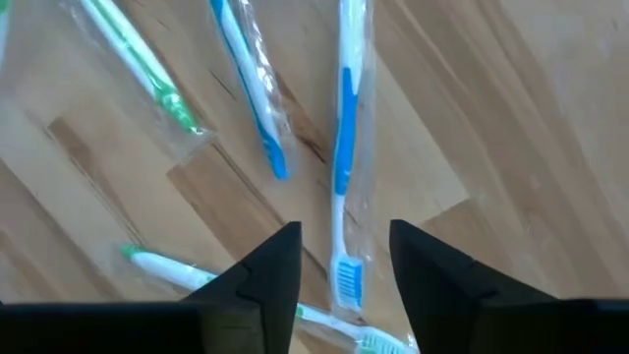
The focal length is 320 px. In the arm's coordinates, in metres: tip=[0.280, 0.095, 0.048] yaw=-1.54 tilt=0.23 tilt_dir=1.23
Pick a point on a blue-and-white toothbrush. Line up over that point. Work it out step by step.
Blue-and-white toothbrush: at (343, 177)
Where the gripper would land: (366, 183)
Offset right in the image ≈ -0.010 m
Offset up in the image ≈ 0.004 m
Image right, in the arm's axes = (cos(yaw), sin(yaw)) = (cos(-1.54), sin(-1.54)) = (0.031, -1.000)
Image up, in the arm's axes = (-sin(yaw), cos(yaw)) = (1.000, 0.031)
Move = offset right × image right + offset up × image up = -0.010 × (0.031, -1.000) + 0.004 × (1.000, 0.031) = (0.004, 0.010) m
Target = tip + move = (0.280, 0.095) + (0.004, 0.010) = (0.284, 0.105) m
Distance to move = √(0.004² + 0.010²) = 0.011 m
Lined up to begin with (within 0.02 m)? 0.011 < 0.02, so yes
